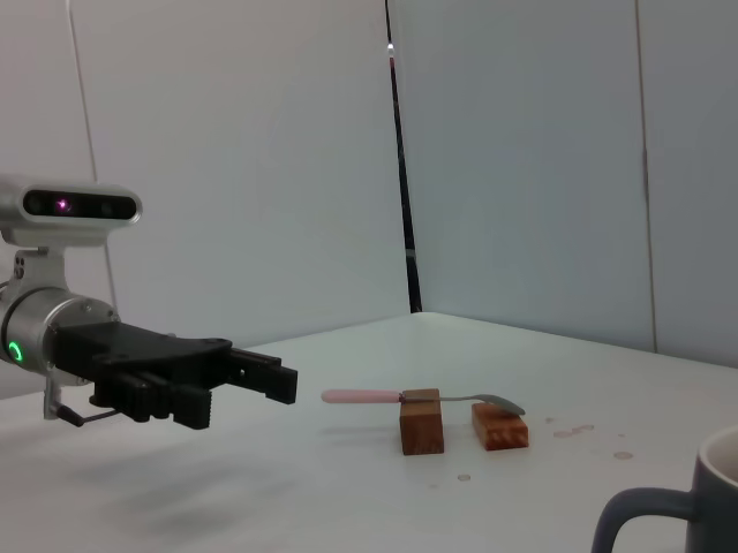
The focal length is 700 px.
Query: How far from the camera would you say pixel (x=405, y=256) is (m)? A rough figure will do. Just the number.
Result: 1.03
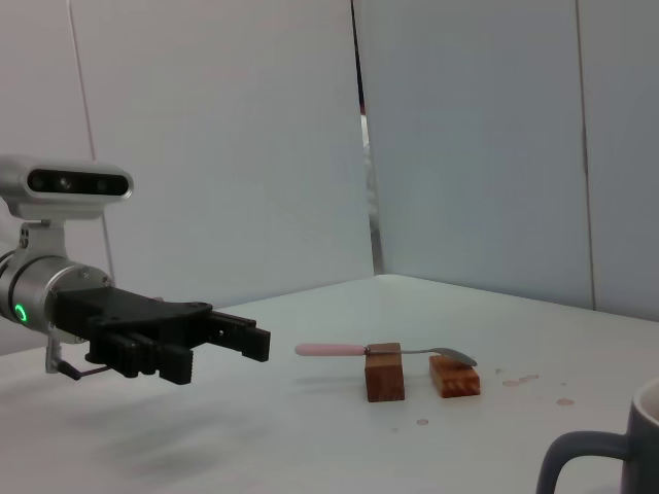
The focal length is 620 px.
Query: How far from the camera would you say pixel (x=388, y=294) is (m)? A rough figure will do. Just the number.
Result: 0.89
